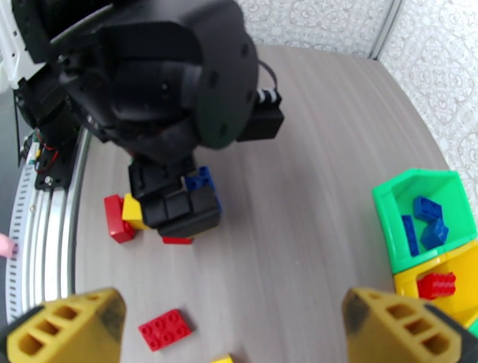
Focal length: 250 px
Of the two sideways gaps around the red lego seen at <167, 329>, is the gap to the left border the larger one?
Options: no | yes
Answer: no
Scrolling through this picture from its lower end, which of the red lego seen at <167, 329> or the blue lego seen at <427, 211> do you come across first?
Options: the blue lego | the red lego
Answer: the red lego
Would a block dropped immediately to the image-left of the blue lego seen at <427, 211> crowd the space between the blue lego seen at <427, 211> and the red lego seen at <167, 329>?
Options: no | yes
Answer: yes
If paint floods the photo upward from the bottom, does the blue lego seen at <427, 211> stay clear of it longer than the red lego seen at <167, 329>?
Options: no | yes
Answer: yes
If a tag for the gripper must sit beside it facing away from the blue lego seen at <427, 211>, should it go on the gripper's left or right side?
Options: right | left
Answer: left
